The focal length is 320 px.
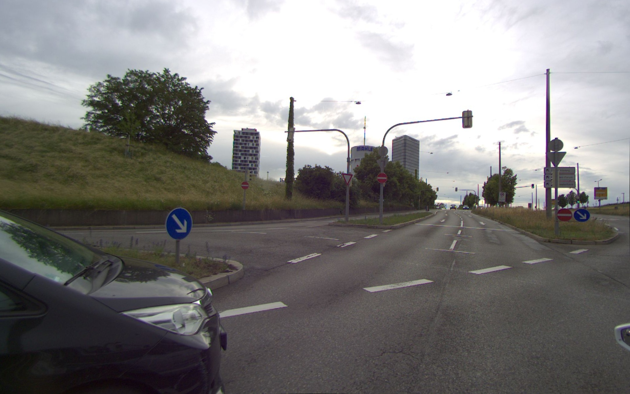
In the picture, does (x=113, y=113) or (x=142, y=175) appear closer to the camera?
(x=142, y=175)

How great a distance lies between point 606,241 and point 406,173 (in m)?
63.6

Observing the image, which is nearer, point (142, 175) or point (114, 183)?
point (114, 183)

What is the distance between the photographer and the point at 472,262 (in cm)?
828

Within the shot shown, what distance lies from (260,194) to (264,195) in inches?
73.4

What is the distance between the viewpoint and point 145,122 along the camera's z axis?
1672 inches

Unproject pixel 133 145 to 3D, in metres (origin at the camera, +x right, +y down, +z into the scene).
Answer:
(-18.69, -5.25, 32.88)

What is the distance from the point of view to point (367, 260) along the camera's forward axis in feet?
27.1

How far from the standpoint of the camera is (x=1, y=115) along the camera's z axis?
27.8 meters

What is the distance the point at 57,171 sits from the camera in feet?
70.6

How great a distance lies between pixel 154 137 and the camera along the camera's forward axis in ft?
121

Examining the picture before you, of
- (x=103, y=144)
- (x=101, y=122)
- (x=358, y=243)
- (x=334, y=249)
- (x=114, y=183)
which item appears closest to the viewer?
(x=334, y=249)

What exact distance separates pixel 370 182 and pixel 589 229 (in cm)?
3942

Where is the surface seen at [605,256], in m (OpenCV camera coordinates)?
(8.56, 1.63, 9.59)

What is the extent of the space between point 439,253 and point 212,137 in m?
36.6

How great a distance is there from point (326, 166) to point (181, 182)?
54.4 feet

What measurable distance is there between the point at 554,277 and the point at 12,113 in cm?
4023

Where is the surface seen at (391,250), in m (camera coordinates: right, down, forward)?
(2.27, 1.50, 9.87)

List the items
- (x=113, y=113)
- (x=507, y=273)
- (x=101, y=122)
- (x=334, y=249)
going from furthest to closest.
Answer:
(x=113, y=113), (x=101, y=122), (x=334, y=249), (x=507, y=273)

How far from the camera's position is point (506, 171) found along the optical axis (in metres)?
61.2

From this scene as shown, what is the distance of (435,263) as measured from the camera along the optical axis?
799 centimetres

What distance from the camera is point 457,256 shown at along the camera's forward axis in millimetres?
9114

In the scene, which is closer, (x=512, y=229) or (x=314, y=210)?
(x=512, y=229)
